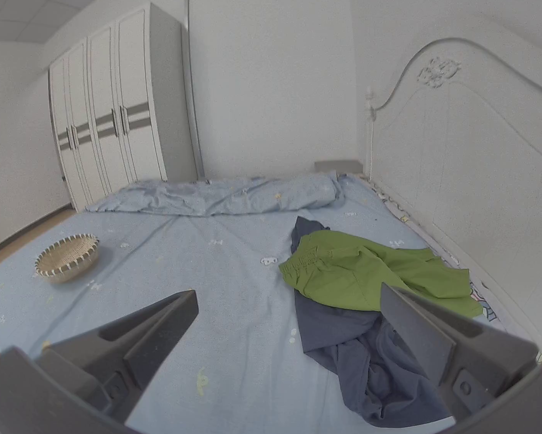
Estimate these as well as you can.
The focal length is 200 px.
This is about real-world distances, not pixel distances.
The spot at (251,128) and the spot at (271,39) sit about 2.8 feet from each other.
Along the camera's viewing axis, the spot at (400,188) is 2.6 feet out.
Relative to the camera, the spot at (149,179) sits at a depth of 5.0 feet.
